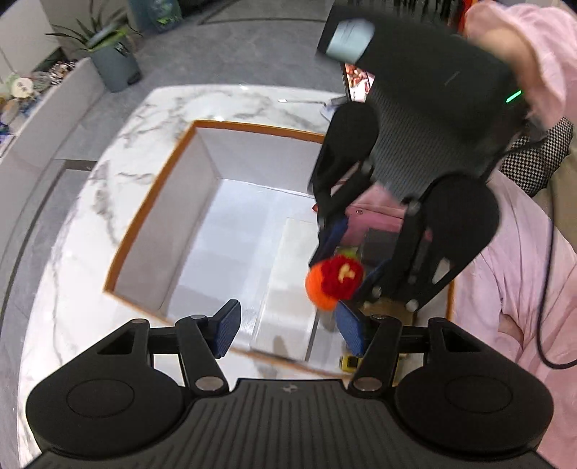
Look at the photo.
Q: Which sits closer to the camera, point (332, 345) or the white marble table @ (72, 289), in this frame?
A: point (332, 345)
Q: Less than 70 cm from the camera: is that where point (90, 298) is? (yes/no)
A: yes
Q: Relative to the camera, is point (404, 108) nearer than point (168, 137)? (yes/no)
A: yes
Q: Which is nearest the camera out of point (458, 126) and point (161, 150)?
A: Pretty sure it's point (458, 126).
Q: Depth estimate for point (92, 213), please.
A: Estimated at 34.2 cm.
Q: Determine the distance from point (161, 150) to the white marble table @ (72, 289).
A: My estimate is 25.9 cm.
